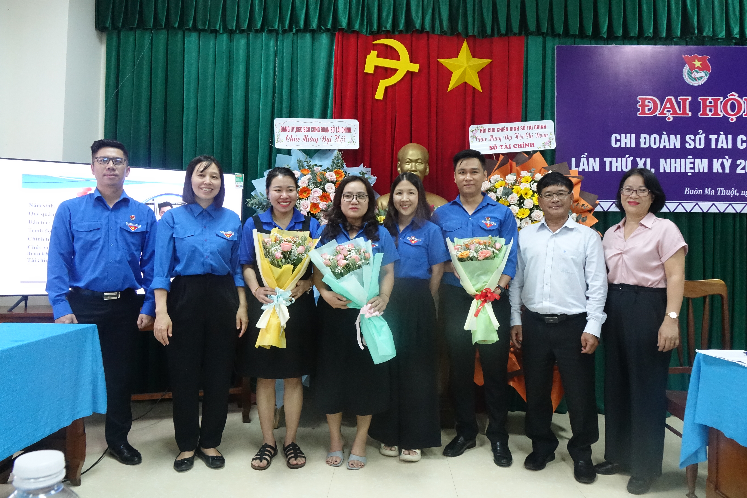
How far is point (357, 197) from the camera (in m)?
2.738
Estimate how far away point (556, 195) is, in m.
2.708
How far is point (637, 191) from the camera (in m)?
2.639
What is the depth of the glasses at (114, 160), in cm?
281.0
